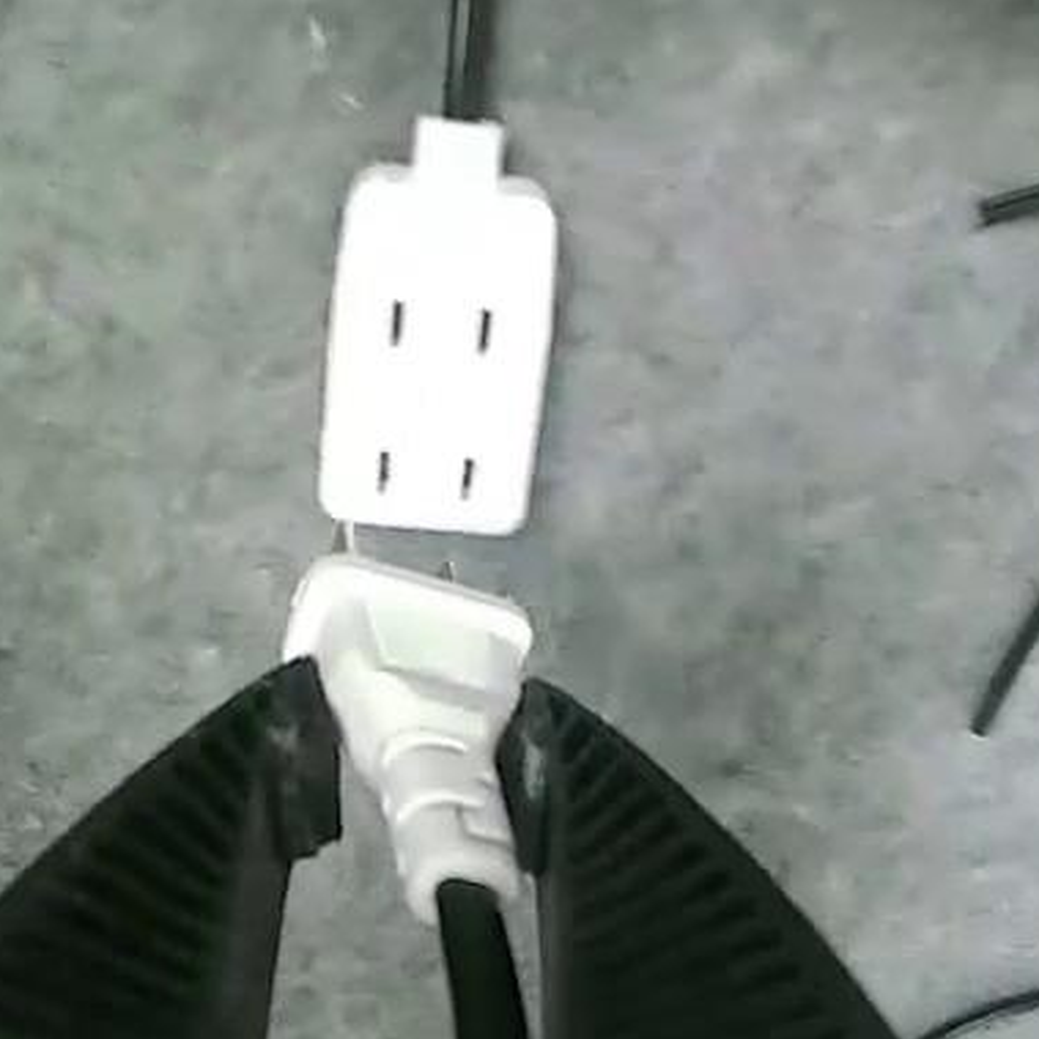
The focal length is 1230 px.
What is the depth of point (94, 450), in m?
0.190
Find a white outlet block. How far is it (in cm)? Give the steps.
Location: (442, 349)
Edge pixels: (422, 531), (459, 121)
Size in pixels = sqrt((459 - 422)**2 + (531 - 121)**2) = 412 px
True size ~ 5.6 cm
Distance from the camera = focal length * true size / size in pixels = 1230 * 5.6 / 412 = 16.7 cm
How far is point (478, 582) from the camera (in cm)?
20.6
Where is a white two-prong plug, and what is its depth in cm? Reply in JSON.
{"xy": [418, 670], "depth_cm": 12.2}
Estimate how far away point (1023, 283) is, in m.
0.190
